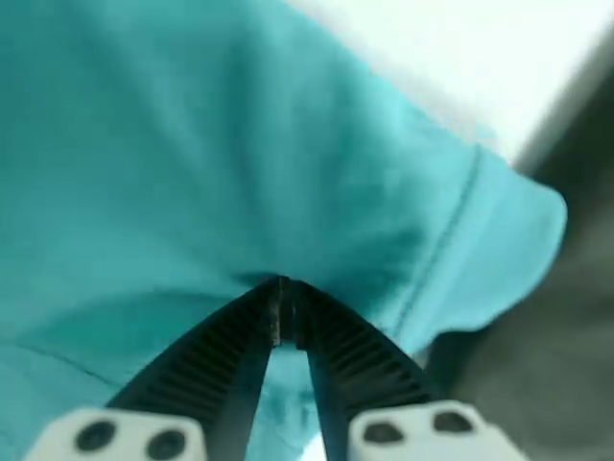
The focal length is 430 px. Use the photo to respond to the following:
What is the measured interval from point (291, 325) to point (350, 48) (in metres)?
0.08

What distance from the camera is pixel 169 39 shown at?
0.11 meters

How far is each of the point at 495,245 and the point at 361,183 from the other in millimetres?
42

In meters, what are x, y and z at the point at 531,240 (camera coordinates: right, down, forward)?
(0.060, 0.003, 0.120)

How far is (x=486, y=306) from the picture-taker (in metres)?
0.13

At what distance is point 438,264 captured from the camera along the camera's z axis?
0.12m

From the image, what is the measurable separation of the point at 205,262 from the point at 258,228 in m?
0.02

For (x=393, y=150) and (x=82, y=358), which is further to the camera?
(x=82, y=358)

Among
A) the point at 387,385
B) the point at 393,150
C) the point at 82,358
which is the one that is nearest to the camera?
the point at 387,385

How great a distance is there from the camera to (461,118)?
0.12m

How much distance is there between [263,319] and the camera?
0.11 meters

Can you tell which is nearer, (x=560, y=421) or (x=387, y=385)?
(x=387, y=385)

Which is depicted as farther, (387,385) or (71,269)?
(71,269)

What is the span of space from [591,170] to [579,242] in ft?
0.06

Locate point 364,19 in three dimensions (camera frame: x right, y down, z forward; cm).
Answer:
(1.3, -5.6, 11.6)

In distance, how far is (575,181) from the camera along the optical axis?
0.390 feet

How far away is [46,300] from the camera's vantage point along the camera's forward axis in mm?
128

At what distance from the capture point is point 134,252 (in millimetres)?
128

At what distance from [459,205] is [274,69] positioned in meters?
0.06

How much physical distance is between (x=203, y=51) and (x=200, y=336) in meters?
0.07

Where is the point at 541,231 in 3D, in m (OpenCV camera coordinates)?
(0.062, 0.000, 0.119)

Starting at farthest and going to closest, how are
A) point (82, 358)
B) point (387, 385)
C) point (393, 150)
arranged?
point (82, 358) → point (393, 150) → point (387, 385)

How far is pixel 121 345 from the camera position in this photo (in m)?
0.14
